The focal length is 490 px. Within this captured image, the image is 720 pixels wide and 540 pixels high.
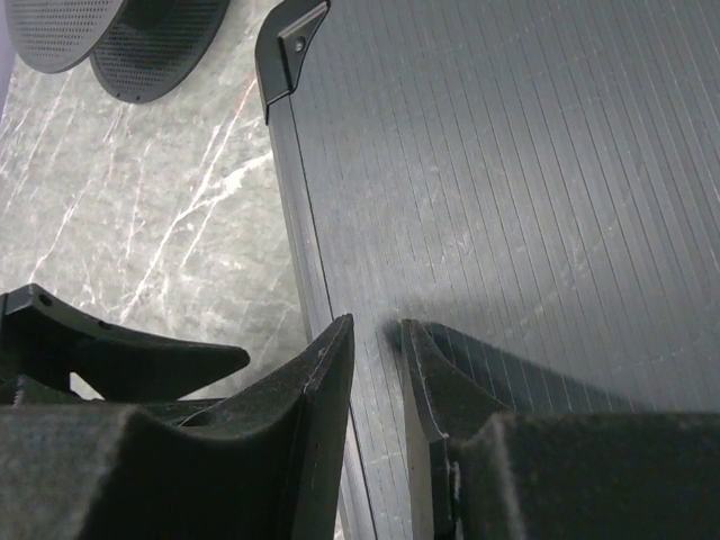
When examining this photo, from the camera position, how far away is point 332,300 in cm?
16.6

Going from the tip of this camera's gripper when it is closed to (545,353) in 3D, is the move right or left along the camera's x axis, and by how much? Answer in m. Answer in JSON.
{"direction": "right", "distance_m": 0.044}

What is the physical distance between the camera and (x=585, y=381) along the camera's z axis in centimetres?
12.1

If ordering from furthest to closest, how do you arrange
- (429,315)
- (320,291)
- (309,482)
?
(320,291) → (429,315) → (309,482)

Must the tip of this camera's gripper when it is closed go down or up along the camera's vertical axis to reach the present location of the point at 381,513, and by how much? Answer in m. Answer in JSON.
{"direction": "down", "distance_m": 0.058}

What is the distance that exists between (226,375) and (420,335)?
0.683 feet

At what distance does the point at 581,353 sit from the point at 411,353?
47 millimetres

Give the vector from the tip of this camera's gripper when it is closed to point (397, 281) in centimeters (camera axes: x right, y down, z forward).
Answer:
(0.7, -1.4, 0.4)

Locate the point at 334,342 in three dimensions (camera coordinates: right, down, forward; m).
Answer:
(-0.006, 0.018, 0.120)

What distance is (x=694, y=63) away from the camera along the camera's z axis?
114 millimetres

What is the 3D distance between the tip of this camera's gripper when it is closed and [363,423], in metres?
0.034

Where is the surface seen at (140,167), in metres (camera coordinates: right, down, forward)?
(-0.176, -0.083, 0.404)

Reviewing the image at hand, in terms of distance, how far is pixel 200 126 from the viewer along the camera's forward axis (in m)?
0.362

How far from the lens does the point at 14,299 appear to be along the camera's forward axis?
0.787 feet

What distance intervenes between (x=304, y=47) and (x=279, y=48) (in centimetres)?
1.0

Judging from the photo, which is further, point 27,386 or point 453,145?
point 27,386

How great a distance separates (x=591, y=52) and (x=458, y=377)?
9.8 centimetres

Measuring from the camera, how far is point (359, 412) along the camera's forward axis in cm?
16.0

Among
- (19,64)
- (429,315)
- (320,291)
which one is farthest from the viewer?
(19,64)

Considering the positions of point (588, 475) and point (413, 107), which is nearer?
point (588, 475)

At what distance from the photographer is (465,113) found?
147 millimetres

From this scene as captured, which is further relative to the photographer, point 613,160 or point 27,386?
point 27,386

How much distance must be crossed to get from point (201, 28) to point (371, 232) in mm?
284

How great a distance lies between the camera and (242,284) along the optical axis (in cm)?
33.2

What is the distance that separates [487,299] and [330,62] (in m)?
0.097

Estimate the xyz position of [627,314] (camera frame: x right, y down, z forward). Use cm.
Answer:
(6.7, 1.1, 11.8)

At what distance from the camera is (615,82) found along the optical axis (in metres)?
0.124
